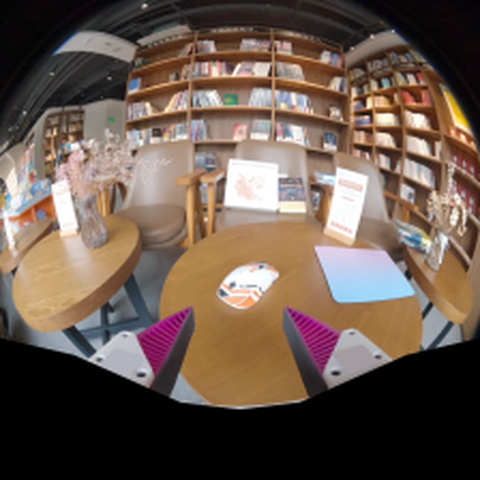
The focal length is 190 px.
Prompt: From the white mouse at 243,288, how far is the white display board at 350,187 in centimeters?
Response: 41.4

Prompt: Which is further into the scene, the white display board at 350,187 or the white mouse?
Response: white display board

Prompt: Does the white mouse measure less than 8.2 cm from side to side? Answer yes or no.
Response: yes

